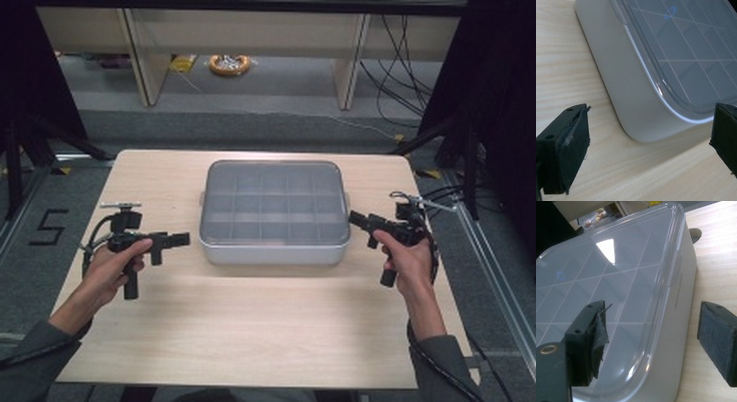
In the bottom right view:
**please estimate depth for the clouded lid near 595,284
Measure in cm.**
24.5 cm from the camera.

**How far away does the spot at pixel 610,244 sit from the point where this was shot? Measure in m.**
That's 0.282 m.

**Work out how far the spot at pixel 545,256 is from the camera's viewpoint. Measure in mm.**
375 mm from the camera.

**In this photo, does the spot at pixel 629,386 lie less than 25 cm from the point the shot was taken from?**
yes

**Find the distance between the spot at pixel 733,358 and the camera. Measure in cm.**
Roughly 7.0 cm.

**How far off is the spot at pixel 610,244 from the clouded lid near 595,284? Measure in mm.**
About 76 mm apart.

